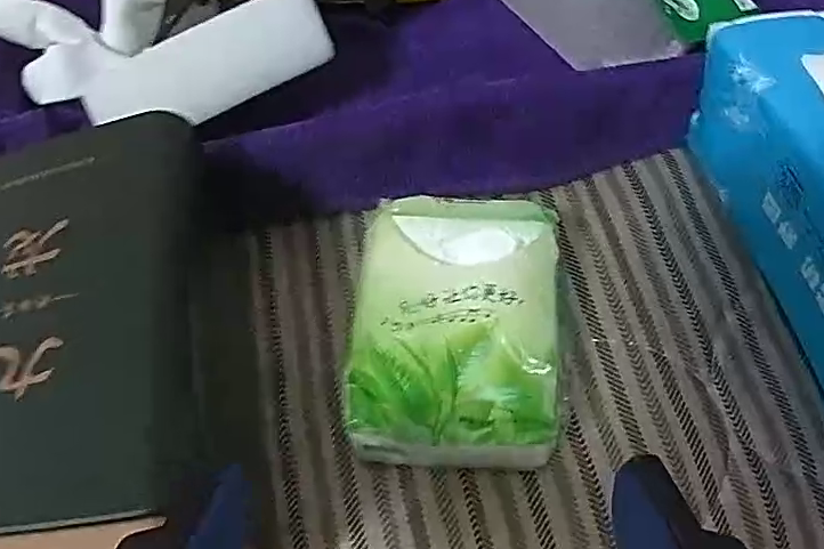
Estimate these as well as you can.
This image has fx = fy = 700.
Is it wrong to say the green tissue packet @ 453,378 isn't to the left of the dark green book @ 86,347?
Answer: no
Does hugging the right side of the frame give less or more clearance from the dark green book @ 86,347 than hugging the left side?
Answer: more
